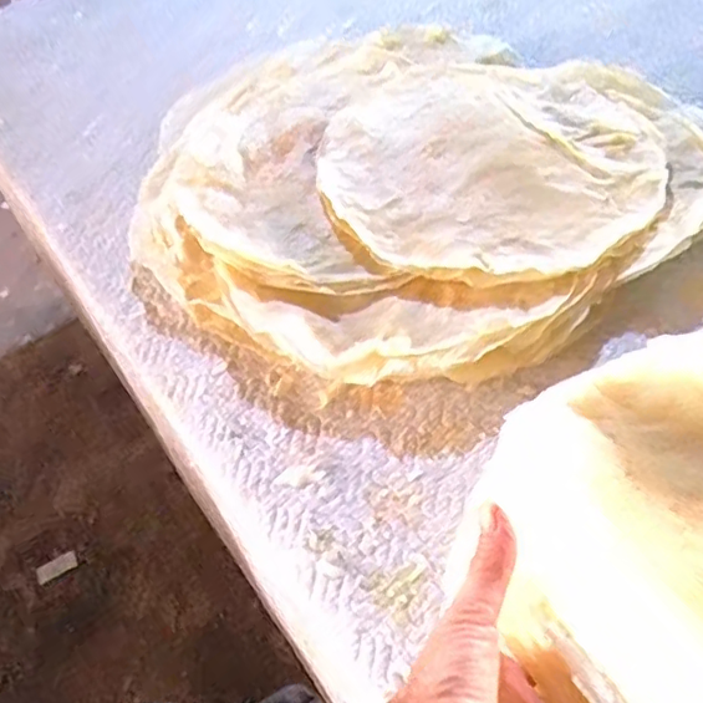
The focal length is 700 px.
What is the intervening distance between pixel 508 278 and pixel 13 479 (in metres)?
1.471

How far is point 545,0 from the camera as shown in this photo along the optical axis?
103.9 centimetres

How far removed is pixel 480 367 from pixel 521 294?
90mm

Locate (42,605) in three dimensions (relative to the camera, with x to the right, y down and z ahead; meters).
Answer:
(-0.668, 0.549, 1.539)

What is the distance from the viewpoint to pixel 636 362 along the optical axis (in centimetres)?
49.1

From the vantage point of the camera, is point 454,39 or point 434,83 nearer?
point 434,83

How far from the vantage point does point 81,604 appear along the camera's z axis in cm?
154.7

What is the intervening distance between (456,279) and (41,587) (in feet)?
4.296

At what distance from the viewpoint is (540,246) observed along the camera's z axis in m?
0.672

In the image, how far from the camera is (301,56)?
3.171 ft

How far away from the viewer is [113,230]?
868mm

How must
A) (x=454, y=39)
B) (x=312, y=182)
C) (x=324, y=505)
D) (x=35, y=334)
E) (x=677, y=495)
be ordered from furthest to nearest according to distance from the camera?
1. (x=35, y=334)
2. (x=454, y=39)
3. (x=312, y=182)
4. (x=324, y=505)
5. (x=677, y=495)

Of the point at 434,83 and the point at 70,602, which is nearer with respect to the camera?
the point at 434,83

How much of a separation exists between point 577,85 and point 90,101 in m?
0.694

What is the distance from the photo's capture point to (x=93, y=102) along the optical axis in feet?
3.399

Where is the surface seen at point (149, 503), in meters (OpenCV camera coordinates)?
(-0.473, 0.356, 1.660)

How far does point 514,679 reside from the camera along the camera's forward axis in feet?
1.073

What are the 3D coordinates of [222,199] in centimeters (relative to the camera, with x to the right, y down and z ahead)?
(-13.9, -16.3, 75.3)

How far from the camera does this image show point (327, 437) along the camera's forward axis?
62.8 centimetres

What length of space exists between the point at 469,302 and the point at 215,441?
270 millimetres

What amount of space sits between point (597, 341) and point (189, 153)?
51.5cm

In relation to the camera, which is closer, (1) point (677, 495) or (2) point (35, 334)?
(1) point (677, 495)

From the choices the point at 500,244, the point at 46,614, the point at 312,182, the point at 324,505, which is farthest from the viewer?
the point at 46,614
